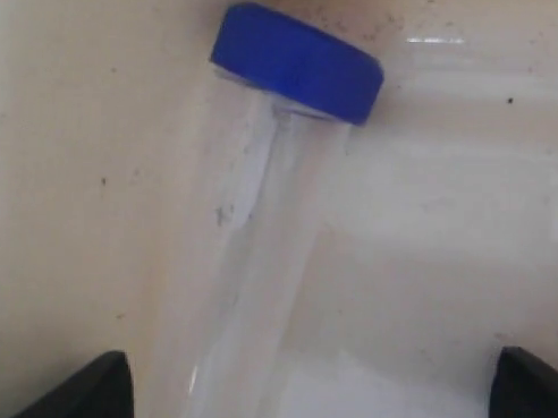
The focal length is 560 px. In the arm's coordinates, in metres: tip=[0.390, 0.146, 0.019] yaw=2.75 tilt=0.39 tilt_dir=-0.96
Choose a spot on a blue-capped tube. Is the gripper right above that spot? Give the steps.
Blue-capped tube: at (253, 299)
Where the gripper would land: (335, 363)
Offset right in the image ~ -0.022 m
Offset up in the image ~ 0.014 m
Image right, in the arm's axes = (cos(yaw), sin(yaw)) = (cos(2.75), sin(2.75)) = (-0.924, 0.382)
Image up, in the arm's axes = (-sin(yaw), cos(yaw)) = (-0.382, -0.924)
Move = offset right * image right + offset up * image up = -0.022 * (-0.924, 0.382) + 0.014 * (-0.382, -0.924) = (0.015, -0.021) m
Target = tip + move = (0.390, 0.146) + (0.015, -0.021) = (0.405, 0.125) m
Distance to move = sqrt(0.015**2 + (-0.021)**2) = 0.026 m
Lined up (within 0.02 m)? 0.026 >= 0.02, so no
